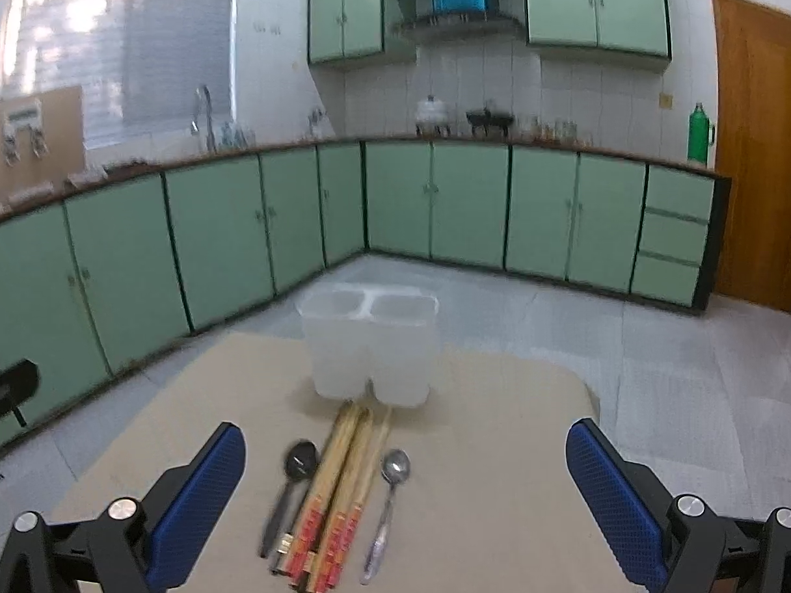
Tell me the width of the translucent white two-compartment holder in the real world.
1. 31.3 cm
2. 3.3 cm
3. 14.8 cm
4. 7.0 cm
-> 3
What's the range from the camera to the black spoon located at (290,491)?
1. 69.7 cm
2. 34.1 cm
-> 2
Depth of the metal spoon located at (388,507) from the viewer?
1. 63.1 cm
2. 32.7 cm
3. 121.6 cm
-> 2
